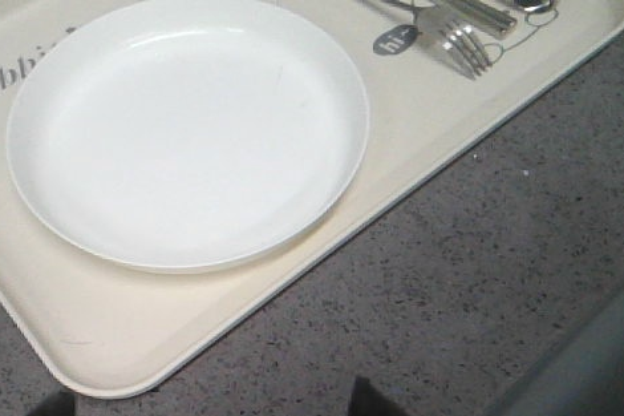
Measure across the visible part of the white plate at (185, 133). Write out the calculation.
Physical size ≈ 18.1 cm
Opposite edges: (7, 136), (367, 136)
Apparent size = 367 - 7 = 360 px
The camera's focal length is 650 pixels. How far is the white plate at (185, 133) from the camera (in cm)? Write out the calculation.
Depth = focal length · physical size / apparent size = 650 · 18.1 / 360 = 32.7 cm
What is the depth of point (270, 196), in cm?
32.3
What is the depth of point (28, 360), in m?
0.292
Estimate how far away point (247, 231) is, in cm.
31.3
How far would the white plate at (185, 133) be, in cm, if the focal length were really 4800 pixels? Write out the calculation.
Depth = focal length · physical size / apparent size = 4800 · 18.1 / 360 = 241.3 cm
